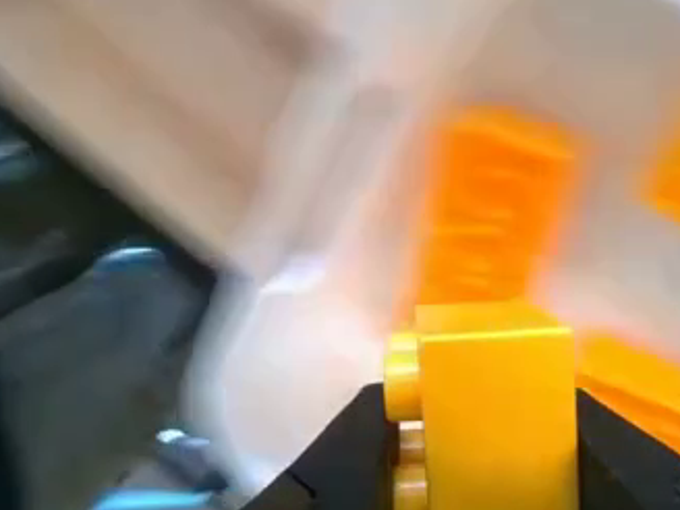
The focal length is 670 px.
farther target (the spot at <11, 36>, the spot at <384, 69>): The spot at <11, 36>.
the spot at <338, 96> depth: 20 cm.
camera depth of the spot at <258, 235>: 24 cm.
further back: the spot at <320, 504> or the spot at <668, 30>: The spot at <668, 30>.
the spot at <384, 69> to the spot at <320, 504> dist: 15 cm.
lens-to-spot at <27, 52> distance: 25 cm.
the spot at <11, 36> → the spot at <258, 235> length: 11 cm.
